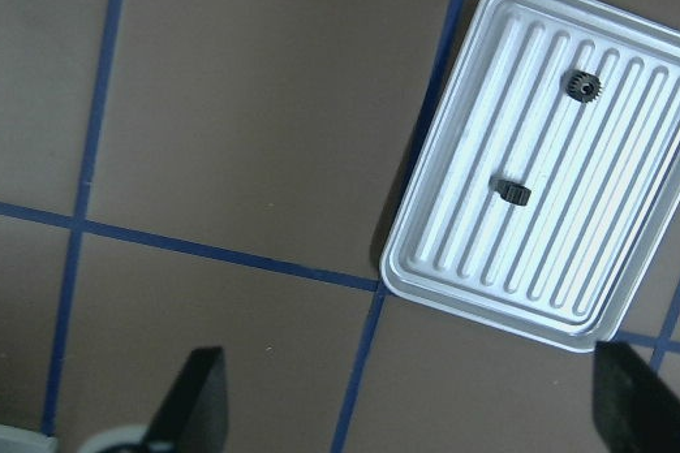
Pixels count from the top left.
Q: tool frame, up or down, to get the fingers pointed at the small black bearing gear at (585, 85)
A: up
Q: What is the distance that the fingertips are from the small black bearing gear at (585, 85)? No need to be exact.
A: 0.34 m
